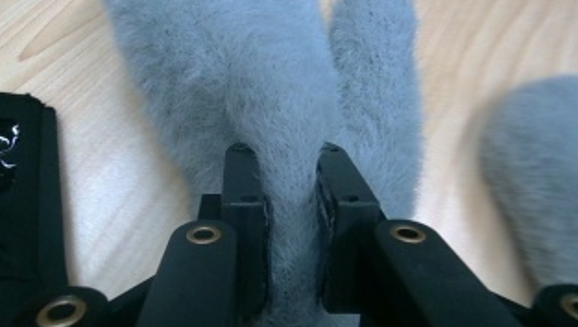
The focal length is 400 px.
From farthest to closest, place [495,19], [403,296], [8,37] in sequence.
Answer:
[495,19], [8,37], [403,296]

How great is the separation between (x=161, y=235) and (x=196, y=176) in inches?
1.17

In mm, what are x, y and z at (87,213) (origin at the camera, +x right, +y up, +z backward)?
(-74, -18, -141)

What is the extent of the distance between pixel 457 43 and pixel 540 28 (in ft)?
0.177

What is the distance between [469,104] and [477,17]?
0.058 meters

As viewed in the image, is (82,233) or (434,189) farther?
(434,189)

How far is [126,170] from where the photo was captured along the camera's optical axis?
15.1cm

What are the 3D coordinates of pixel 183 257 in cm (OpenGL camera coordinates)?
(-1.8, -1.6, -6.8)

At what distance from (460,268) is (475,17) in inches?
7.68

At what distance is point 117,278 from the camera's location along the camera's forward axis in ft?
0.438

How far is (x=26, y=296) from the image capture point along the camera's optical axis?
116 mm

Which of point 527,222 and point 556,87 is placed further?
point 556,87

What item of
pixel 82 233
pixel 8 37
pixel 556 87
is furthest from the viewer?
pixel 556 87

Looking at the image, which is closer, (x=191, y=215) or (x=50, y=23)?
(x=191, y=215)

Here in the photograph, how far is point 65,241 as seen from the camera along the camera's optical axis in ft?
0.444

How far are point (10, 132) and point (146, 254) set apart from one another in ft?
0.218

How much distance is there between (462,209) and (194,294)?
0.141 meters

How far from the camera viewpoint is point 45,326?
53 mm

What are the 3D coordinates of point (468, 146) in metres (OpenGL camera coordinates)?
(0.079, 0.007, -0.186)

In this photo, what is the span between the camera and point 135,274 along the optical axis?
135mm

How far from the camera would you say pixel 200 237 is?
77mm

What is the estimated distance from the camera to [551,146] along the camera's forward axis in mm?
170

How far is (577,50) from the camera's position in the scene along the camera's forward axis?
227 millimetres
